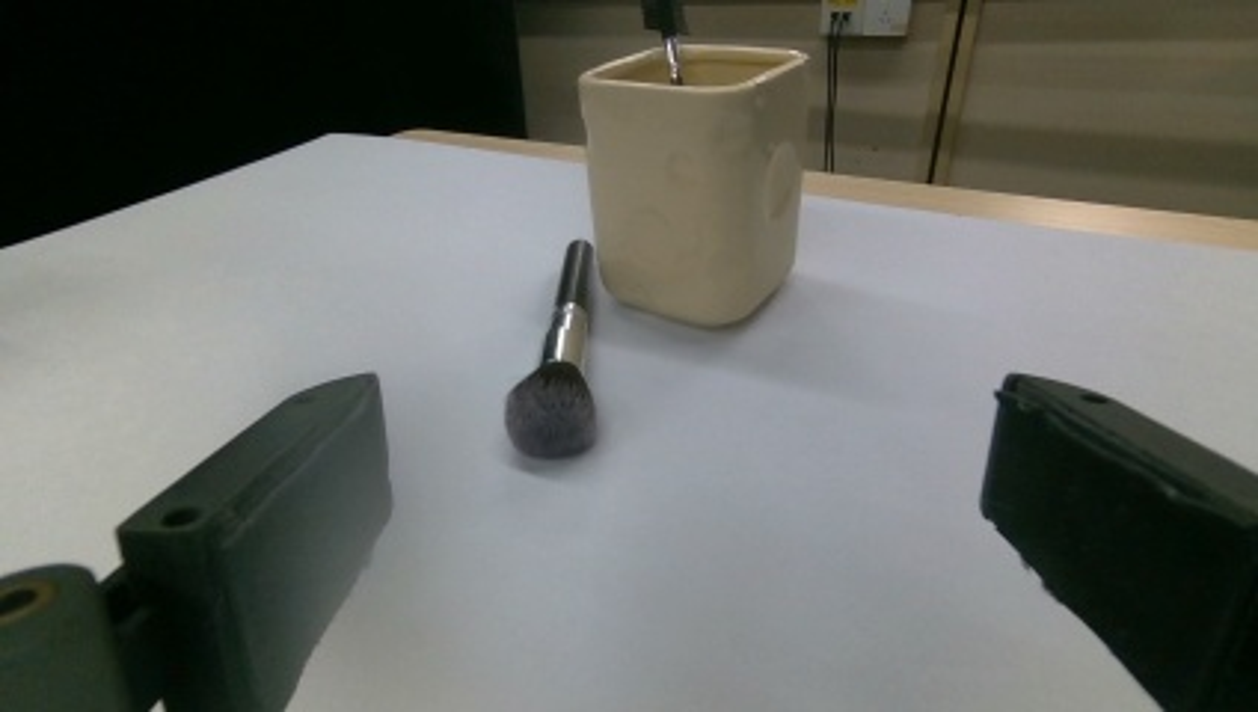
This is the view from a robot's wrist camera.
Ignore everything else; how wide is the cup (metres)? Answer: Close to 0.095 m.
